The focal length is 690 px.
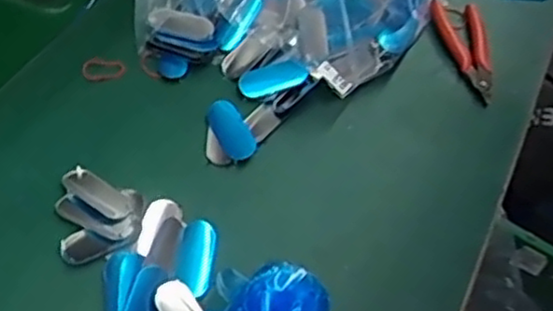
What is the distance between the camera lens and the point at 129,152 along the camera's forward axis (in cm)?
53.0

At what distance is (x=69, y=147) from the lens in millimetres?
524

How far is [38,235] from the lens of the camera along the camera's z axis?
1.515ft

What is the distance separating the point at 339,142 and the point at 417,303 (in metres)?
0.140

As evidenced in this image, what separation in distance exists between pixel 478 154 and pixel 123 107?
0.296m

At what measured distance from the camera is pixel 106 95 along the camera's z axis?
555 millimetres

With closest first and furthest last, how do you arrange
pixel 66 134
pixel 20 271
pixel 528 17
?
pixel 20 271 < pixel 66 134 < pixel 528 17

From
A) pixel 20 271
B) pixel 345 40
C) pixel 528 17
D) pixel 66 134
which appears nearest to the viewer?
pixel 20 271

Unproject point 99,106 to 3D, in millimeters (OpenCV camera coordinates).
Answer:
(-145, -40, 548)

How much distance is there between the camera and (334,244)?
1.734 ft

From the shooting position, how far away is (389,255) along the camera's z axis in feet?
1.737

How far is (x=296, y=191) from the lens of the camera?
21.30 inches

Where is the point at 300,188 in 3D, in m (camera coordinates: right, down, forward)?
(0.018, 0.025, 0.543)

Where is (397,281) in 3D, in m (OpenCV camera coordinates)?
(0.087, 0.092, 0.519)

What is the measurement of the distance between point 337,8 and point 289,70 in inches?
2.77

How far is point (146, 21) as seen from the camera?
23.00 inches

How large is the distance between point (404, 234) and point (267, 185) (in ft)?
0.361

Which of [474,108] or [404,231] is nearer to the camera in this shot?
[404,231]

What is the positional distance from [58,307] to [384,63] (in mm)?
341

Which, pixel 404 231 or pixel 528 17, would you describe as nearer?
pixel 404 231

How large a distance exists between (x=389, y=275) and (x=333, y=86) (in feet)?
0.518

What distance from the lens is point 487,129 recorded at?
61.0cm

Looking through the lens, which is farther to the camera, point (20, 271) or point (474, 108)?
point (474, 108)
